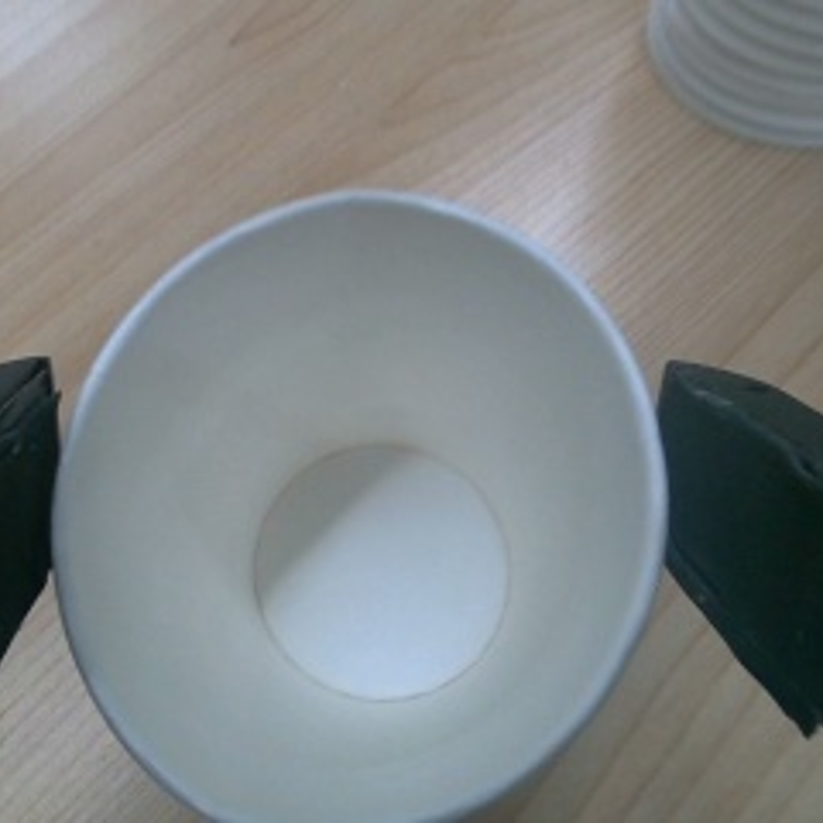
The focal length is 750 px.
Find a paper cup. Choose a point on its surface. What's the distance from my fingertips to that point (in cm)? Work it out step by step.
Where the fingertips would meet: pixel (375, 425), depth ≈ 11.2 cm
Paper cup: pixel (361, 516), depth ≈ 15.2 cm
Ahead = object depth - fingertip depth = 15.2 - 11.2 = 4.0 cm
Right of the fingertips ≈ 0.1 cm
Down from the fingertips ≈ 1.9 cm
Distance = √(ahead² + right² + down²) = √(4.0² + 0.1² + 1.9²) = 4.4 cm
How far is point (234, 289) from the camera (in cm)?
9.9
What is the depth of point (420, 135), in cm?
19.6
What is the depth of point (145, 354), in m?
0.10
